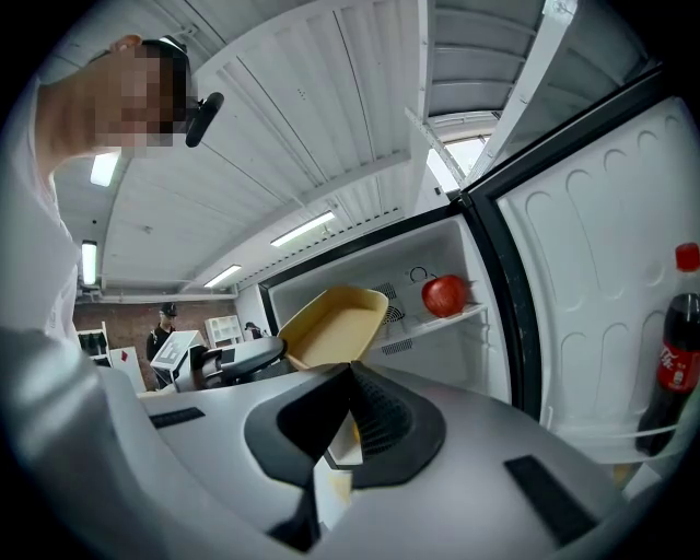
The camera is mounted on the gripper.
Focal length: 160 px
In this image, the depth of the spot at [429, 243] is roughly 322 millimetres.
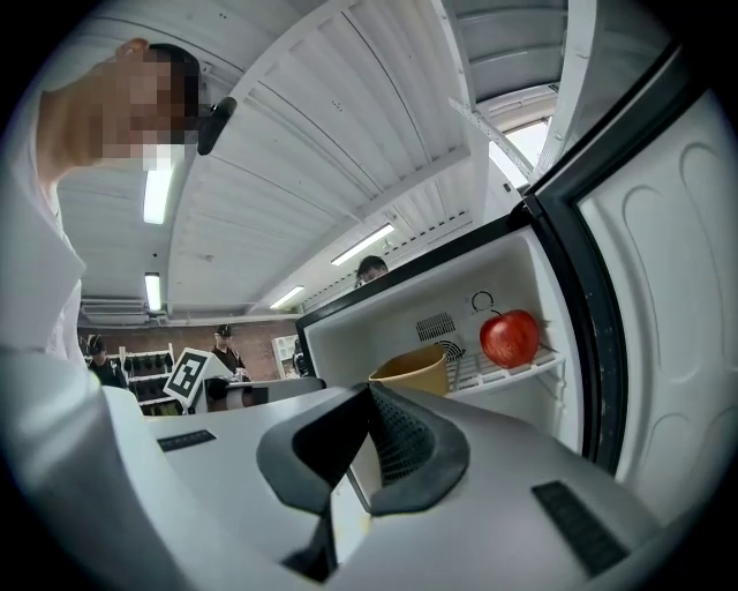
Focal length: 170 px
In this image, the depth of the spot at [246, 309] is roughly 3884 millimetres.
